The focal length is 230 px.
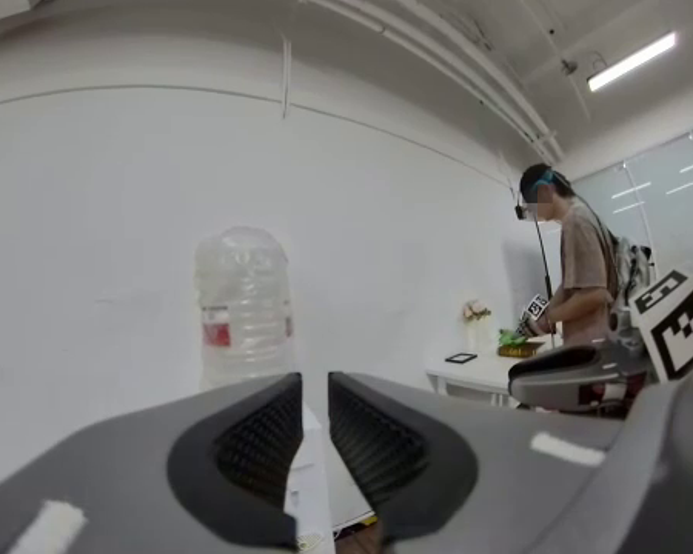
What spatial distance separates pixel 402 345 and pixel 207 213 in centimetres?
99.1

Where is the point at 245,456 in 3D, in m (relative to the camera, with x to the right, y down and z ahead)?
(-0.034, 0.064, 0.066)

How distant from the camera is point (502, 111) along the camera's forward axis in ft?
5.518

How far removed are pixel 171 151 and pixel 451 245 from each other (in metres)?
1.511

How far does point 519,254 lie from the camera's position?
1.950 m

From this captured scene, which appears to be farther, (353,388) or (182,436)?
(353,388)

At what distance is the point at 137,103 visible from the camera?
1.899ft

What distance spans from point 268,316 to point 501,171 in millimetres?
2714

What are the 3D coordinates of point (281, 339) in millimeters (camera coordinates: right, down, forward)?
(-163, 160, 563)

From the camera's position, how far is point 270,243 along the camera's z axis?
581 mm

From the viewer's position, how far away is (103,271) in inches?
19.96

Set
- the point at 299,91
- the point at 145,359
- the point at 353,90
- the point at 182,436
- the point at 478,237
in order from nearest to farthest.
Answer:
1. the point at 182,436
2. the point at 145,359
3. the point at 299,91
4. the point at 353,90
5. the point at 478,237

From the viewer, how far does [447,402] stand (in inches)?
2.60

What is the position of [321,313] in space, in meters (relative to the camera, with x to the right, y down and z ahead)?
(-0.096, 0.140, 0.877)

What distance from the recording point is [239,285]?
1.675ft

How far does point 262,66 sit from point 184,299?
4.046 ft

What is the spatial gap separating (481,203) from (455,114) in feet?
3.189

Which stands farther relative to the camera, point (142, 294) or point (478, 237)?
point (478, 237)

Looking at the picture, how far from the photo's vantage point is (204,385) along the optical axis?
1.695ft

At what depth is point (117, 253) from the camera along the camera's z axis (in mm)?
536

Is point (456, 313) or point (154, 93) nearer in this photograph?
point (154, 93)

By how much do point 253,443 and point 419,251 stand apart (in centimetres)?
122.4

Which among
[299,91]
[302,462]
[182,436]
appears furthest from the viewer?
[299,91]
